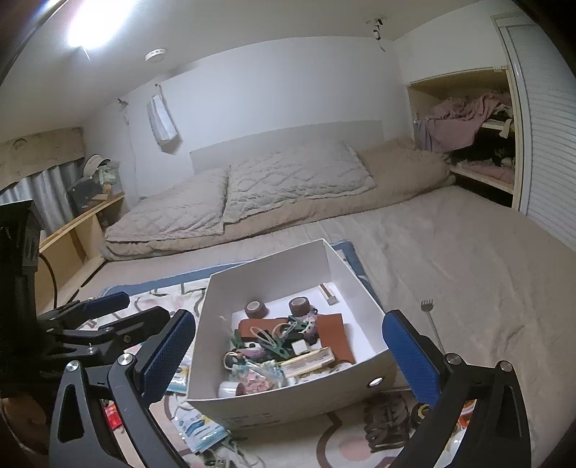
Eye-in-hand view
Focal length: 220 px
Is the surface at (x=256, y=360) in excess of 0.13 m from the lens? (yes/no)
yes

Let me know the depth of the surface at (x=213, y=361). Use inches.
12.4 in

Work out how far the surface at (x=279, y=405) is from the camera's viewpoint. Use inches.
8.4 in

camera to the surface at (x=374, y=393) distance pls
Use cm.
25.0 cm

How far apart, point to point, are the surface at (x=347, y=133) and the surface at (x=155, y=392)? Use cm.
136.1 cm

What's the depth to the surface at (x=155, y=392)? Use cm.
6.1 cm

